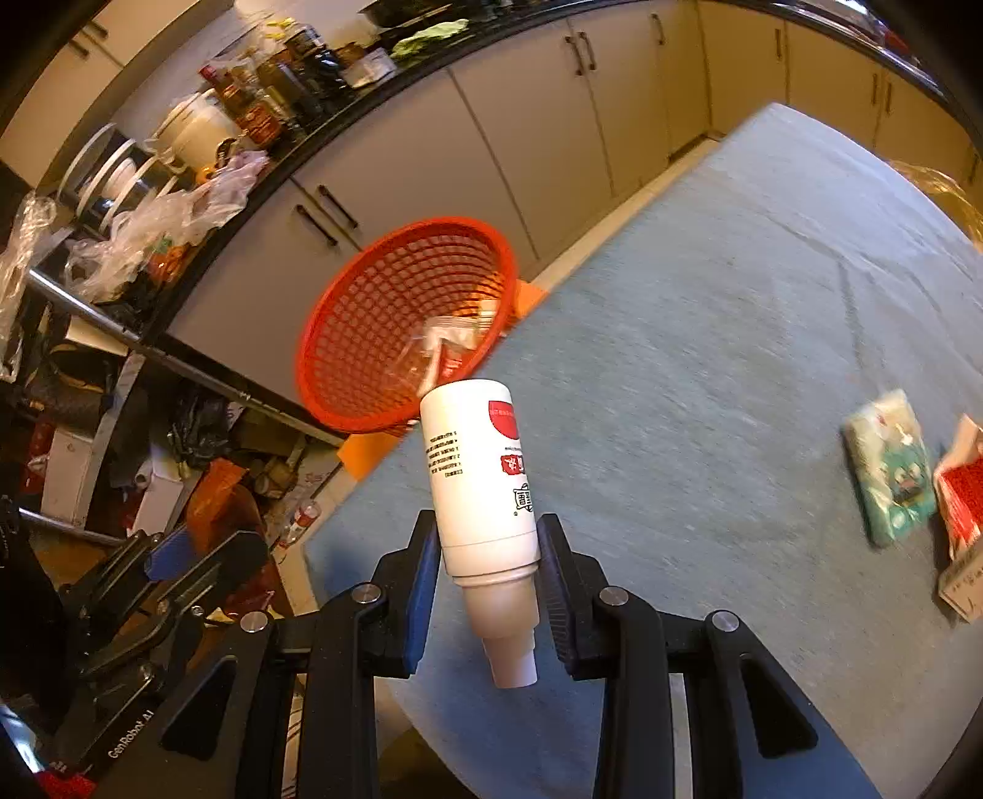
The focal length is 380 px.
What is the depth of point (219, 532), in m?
0.108
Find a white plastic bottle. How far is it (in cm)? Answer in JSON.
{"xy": [479, 487], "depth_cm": 10.3}
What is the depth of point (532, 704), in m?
0.158
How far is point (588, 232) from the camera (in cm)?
112.8
